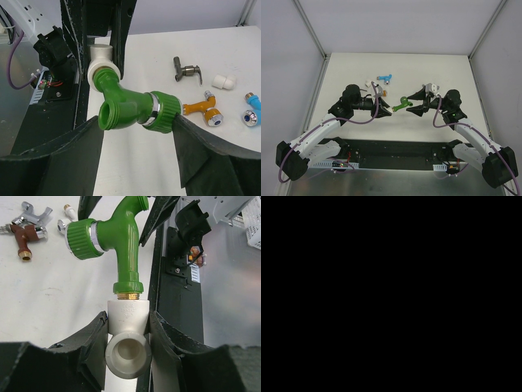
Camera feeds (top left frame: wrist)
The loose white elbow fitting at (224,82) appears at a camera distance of 47 centimeters.
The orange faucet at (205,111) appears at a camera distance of 42 centimeters.
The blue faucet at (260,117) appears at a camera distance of 39 centimeters.
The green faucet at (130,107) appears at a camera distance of 12 centimeters.
